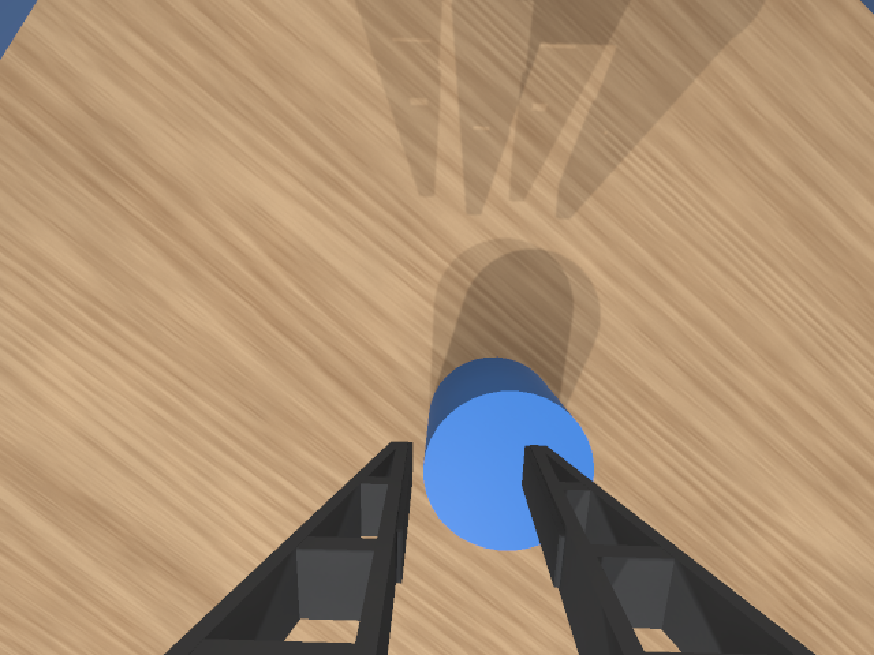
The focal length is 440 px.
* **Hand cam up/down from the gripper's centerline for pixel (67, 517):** Down.
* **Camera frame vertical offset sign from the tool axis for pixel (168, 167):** Up.
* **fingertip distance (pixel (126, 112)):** 21.1 centimetres.
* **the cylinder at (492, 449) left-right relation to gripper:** Right.
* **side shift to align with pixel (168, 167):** Left 13.0 centimetres.
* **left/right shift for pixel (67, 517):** Left 19.8 centimetres.
